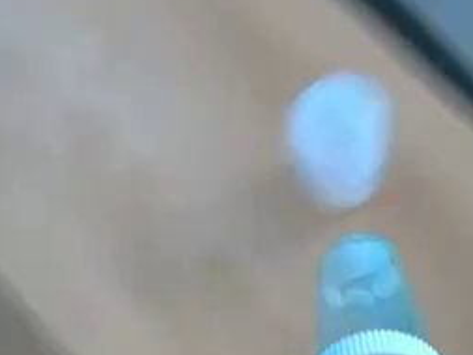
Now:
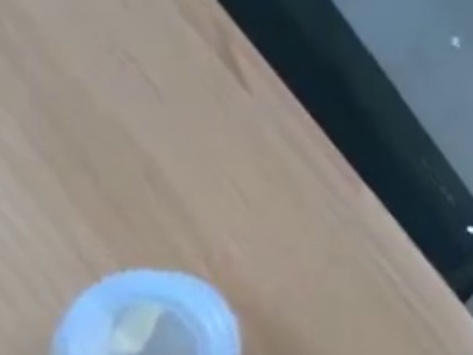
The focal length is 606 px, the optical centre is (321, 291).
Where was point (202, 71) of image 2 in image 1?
[335, 17]
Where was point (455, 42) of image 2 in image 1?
out of view
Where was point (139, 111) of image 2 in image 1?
[299, 46]
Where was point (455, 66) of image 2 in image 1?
out of view
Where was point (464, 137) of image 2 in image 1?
out of view
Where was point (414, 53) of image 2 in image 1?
out of view
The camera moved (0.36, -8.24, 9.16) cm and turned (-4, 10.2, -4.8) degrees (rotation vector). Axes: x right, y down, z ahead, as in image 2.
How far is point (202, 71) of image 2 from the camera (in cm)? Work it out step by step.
Same point in image 1: (335, 17)
Lens distortion: small
Without the rotation = (335, 17) rotated by (4, -10.2, 4.8) degrees = (251, -41)
Shift in y = -41 - 71 = -112 px
Pixels from centre = -41 - 291 = -332 px
Depth = (focal length * move down - pixels from centre * move ahead) / shift = (606 * (-8.24) - (-332) * 9.16) / (-112) = (-4993.44 - (-3041.12)) / (-112) = -1952.32 / (-112) = 17.4 cm
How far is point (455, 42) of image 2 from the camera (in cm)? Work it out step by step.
Same point in image 1: out of view, so can't triangulate
Estimated depth: about 121.8 cm
